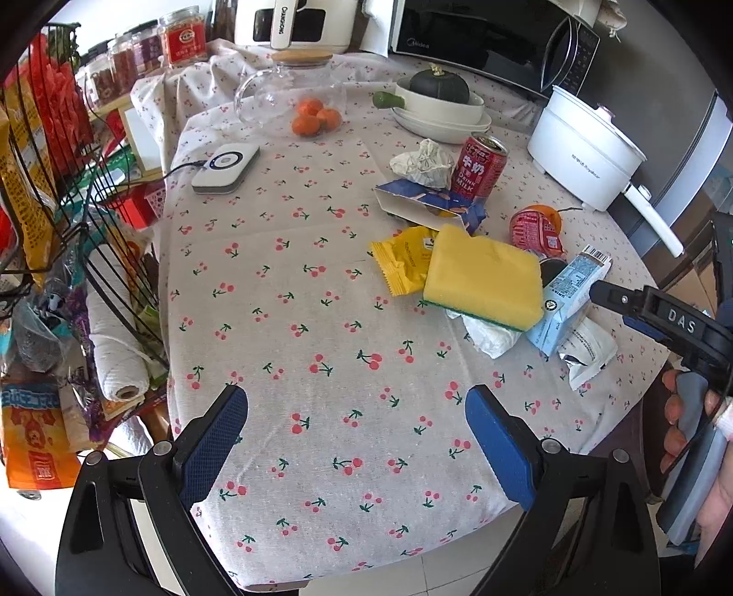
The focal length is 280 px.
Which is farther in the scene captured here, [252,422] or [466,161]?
[466,161]

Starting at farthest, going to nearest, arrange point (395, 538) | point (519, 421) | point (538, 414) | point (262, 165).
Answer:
1. point (262, 165)
2. point (538, 414)
3. point (395, 538)
4. point (519, 421)

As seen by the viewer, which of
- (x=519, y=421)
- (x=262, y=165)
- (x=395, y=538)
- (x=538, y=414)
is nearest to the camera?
(x=519, y=421)

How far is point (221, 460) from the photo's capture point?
81 millimetres

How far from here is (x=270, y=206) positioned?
0.835ft

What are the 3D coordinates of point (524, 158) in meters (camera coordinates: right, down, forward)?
(0.326, -0.296, 0.422)

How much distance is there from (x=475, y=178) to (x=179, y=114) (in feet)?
1.67

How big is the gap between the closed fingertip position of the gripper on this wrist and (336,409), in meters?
0.05

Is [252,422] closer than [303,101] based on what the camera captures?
Yes

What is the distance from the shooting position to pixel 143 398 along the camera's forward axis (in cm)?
18.7

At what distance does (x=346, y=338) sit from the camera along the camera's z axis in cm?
19.9

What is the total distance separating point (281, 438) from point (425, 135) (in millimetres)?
432

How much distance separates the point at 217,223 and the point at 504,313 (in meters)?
0.26

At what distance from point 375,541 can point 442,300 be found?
0.542ft

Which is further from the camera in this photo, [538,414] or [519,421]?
[538,414]

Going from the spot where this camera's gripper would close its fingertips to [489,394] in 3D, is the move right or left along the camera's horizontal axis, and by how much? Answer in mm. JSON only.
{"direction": "right", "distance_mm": 51}

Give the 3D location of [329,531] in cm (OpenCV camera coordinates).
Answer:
(-1.8, 13.6, 13.2)

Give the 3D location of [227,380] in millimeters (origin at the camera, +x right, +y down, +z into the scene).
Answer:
(-89, 48, 172)

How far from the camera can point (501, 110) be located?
1.476ft

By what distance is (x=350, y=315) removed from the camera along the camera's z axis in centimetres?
20.9

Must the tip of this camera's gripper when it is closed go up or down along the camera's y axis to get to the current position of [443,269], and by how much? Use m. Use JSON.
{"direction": "up", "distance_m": 0.060}

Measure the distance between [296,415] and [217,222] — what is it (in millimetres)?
194

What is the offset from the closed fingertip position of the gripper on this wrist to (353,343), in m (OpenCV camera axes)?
(-0.003, -0.011, 0.068)

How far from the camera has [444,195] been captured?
0.25 metres

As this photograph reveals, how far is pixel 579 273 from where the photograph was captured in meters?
0.19

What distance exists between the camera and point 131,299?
0.674ft

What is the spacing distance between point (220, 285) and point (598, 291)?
1.006 feet
